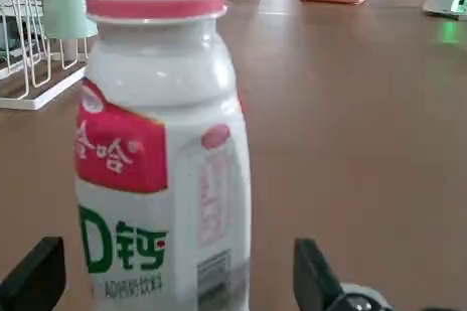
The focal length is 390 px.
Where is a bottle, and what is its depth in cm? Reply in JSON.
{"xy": [162, 147], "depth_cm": 10.9}
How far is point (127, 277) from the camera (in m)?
0.124
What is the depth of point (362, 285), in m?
0.246
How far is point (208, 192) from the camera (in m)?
0.119
